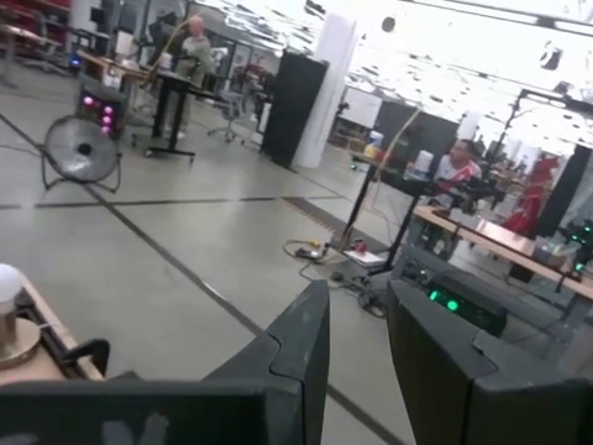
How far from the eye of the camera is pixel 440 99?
486.3cm

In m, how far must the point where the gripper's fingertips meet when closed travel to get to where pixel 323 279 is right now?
3.206

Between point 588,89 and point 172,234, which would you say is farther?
point 588,89

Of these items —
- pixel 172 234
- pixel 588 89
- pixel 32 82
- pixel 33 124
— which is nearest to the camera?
pixel 172 234

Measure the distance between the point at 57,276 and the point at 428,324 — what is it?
8.528 feet

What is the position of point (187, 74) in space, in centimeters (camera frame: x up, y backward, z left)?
(179.3, -493.5, 132.2)

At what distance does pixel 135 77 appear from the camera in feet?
15.865

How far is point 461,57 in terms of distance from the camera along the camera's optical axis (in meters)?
4.649

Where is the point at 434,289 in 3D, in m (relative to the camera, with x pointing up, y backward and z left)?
(-0.469, -2.733, -0.960)

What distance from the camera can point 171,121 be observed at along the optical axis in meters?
5.073

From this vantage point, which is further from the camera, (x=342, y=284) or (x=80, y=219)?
(x=342, y=284)

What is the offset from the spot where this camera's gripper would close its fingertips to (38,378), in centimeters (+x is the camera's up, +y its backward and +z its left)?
(-21.9, -51.8, 40.9)

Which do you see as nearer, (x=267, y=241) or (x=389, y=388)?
(x=389, y=388)

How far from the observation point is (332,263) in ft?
11.825

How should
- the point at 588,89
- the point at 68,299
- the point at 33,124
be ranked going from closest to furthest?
the point at 68,299, the point at 588,89, the point at 33,124

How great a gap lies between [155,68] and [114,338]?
3690 mm

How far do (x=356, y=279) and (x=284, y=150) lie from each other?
3.120m

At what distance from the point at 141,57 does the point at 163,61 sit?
1.241 ft

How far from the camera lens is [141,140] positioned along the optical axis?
16.390ft

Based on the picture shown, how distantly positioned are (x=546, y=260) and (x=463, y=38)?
3250 mm

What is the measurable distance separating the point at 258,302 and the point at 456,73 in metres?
3.746

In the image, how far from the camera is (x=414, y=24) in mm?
4878

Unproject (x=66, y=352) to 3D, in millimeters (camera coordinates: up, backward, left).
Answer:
(-210, -660, 370)

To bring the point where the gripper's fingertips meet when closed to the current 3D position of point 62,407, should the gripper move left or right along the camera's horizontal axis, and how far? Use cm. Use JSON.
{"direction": "left", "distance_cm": 3.8}

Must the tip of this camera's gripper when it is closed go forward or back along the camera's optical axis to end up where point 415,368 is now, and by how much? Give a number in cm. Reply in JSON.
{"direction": "back", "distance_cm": 2.8}

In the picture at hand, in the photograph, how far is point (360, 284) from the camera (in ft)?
11.019

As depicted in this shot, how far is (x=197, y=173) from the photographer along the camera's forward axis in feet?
15.790
